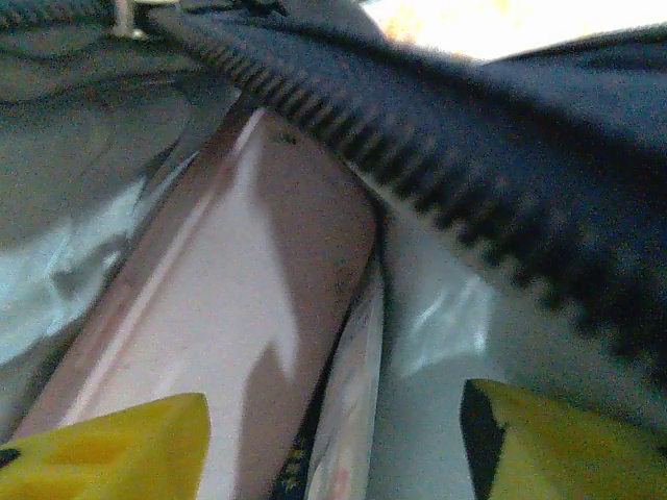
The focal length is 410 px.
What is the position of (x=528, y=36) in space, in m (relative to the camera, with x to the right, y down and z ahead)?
(0.208, -0.222, 0.422)

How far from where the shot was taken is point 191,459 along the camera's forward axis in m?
0.08

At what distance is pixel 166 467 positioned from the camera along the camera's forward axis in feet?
0.24

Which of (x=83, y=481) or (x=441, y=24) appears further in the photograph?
(x=441, y=24)

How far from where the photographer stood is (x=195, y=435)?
0.283 ft

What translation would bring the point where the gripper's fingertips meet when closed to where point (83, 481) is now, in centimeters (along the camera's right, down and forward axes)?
(-3.6, -0.2, -3.6)

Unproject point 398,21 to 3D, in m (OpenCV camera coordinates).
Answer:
(0.084, -0.273, 0.484)

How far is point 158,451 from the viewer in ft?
0.23

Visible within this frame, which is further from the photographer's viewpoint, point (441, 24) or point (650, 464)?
point (441, 24)

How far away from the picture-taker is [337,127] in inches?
2.49

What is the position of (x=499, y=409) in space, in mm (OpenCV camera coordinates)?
(32, 29, 75)

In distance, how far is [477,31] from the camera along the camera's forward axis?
17.50 inches

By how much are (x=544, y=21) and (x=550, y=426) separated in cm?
47.2

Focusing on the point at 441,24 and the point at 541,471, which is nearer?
the point at 541,471

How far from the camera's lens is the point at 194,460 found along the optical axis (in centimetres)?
8.6

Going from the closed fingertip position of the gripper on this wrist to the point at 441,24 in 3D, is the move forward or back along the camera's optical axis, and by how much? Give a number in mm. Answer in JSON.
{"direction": "forward", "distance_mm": 368}

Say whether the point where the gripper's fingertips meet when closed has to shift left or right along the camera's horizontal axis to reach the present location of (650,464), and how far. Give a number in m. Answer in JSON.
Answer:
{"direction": "right", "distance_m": 0.045}

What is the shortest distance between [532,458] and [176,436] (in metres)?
0.06

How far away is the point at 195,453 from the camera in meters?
0.09

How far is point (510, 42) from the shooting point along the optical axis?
430 millimetres

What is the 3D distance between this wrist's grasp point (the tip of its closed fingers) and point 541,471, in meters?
0.05

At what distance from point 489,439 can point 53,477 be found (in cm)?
7.3

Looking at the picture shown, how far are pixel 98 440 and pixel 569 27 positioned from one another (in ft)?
1.66
